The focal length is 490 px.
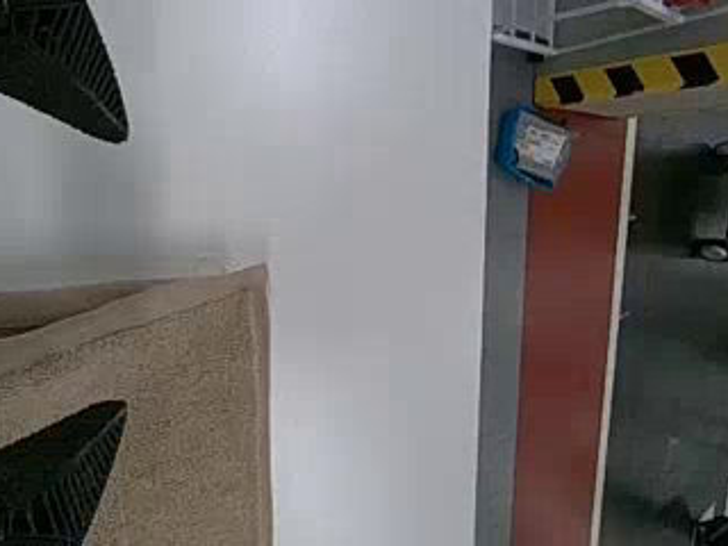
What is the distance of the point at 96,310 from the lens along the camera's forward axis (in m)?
0.182

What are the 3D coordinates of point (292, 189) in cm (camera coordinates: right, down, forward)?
(-4.1, -4.7, 27.6)

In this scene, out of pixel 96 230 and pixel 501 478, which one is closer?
pixel 96 230

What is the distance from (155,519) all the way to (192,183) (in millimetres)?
167

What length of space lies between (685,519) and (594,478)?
206.2 cm

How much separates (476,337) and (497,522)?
80.32 inches

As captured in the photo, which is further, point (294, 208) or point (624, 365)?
point (624, 365)

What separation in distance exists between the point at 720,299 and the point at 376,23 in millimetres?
4591

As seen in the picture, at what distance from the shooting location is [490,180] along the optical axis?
1.759 m

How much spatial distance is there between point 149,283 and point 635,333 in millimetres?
3183

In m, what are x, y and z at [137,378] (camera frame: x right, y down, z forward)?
(-0.100, 0.047, 0.210)

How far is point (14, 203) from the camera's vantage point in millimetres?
189

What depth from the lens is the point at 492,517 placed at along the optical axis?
2091 mm

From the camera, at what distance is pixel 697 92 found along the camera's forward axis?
172.1 centimetres

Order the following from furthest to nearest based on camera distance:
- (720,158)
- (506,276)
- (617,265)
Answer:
(720,158)
(617,265)
(506,276)

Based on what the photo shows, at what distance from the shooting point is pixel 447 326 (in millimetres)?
385

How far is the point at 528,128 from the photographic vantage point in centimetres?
171.0

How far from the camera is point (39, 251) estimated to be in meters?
0.198

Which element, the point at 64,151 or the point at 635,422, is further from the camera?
the point at 635,422

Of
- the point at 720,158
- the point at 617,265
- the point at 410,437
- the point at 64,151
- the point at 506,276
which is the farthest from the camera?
the point at 720,158

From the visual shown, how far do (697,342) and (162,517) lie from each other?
14.211ft

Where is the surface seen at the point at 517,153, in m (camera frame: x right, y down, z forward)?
(0.521, -0.409, 1.724)

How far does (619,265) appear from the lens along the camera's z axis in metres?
2.629
